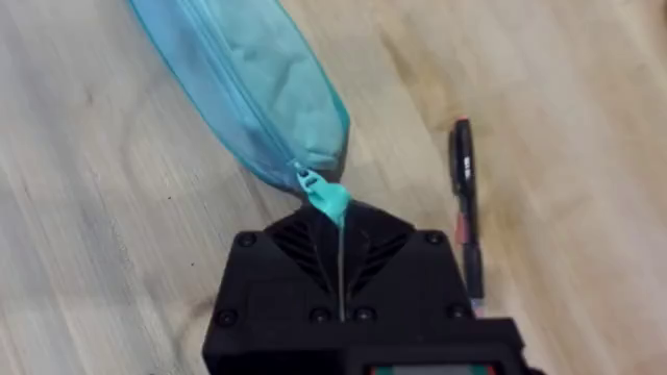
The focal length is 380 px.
point [29, 210] z-depth (centimetres): 26.2
point [612, 215] distance from viewpoint (centimetres): 28.4
point [29, 210] → point [207, 309] length (centimetres): 14.0
point [207, 309] distance from lens (centimetres): 26.1
point [102, 224] camera distance (centimetres): 26.3
point [174, 204] camera distance (centimetres): 26.7
direct distance point [102, 224]–point [359, 42] (centimetres): 22.5
